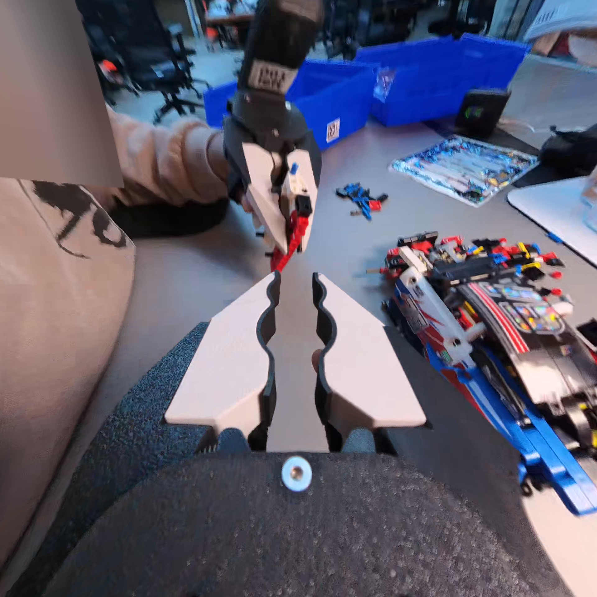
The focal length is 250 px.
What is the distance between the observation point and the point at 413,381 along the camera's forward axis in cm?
7.3

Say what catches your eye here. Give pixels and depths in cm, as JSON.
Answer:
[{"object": "instruction booklet", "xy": [465, 168], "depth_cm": 41.7}, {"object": "partly built lego car", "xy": [484, 323], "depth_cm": 16.6}, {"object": "black block", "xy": [303, 203], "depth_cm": 18.8}]

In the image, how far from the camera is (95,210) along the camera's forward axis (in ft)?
0.929

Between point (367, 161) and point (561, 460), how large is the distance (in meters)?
0.474

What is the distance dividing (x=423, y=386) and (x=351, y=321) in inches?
1.30

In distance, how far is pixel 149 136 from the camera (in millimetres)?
305

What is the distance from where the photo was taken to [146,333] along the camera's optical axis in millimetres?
263

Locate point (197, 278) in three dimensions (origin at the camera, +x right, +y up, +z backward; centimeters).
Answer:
(-12.4, 2.5, -30.8)

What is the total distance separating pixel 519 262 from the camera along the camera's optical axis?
0.276 meters

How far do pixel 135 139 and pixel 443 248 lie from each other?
0.384 meters

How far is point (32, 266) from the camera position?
205 millimetres

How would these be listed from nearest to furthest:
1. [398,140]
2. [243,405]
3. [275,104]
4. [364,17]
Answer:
[243,405], [275,104], [398,140], [364,17]

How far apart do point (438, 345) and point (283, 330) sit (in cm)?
13.8

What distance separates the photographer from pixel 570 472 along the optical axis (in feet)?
0.429

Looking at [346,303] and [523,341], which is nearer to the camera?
[346,303]

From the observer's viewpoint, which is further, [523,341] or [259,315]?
[523,341]

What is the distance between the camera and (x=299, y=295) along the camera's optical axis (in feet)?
0.918

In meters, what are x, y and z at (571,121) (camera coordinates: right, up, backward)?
(0.551, 0.357, -0.506)
